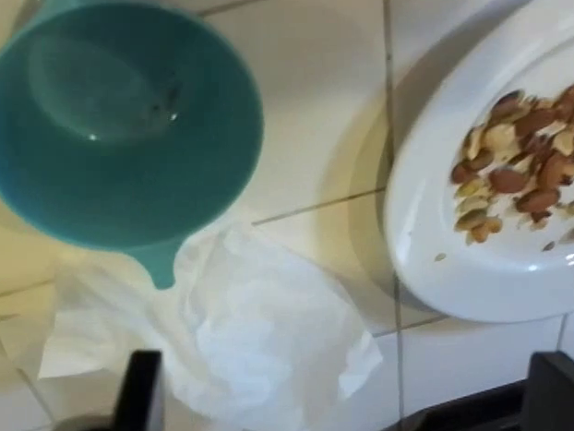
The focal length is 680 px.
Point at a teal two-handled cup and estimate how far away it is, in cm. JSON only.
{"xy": [117, 129], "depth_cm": 29.1}
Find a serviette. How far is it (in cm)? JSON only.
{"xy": [266, 343], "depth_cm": 36.9}
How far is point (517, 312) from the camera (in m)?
0.398
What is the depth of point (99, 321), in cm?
35.4
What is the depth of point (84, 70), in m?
0.272
